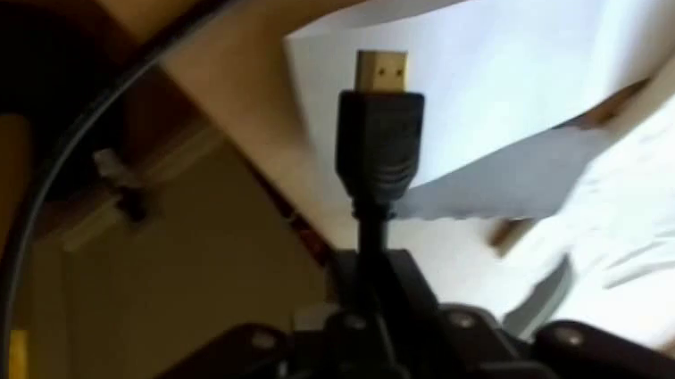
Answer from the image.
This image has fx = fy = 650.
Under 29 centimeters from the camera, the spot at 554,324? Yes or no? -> Yes
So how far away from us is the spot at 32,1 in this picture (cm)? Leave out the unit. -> 94.4
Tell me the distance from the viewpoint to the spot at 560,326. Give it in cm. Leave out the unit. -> 12.8
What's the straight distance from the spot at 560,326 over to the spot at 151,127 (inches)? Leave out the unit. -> 41.1
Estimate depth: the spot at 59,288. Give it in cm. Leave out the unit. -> 100.5
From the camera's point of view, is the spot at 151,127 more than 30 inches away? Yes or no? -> Yes
